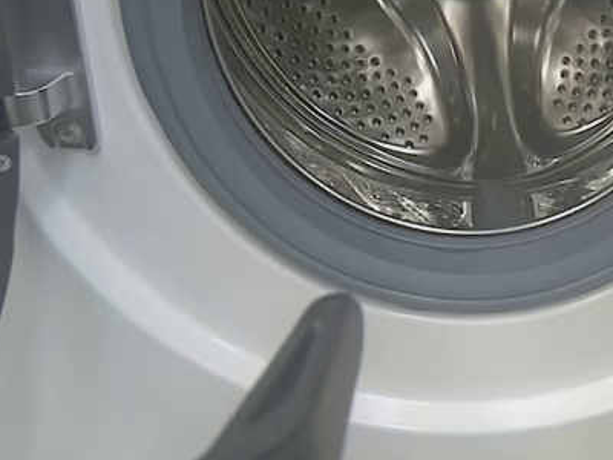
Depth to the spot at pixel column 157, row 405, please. 49.3 centimeters
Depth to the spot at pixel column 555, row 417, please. 45.8 centimeters
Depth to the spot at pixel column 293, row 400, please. 8.8 centimeters
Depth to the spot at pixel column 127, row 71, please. 41.6 centimeters
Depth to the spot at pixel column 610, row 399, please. 44.8 centimeters
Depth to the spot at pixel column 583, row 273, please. 42.5 centimeters
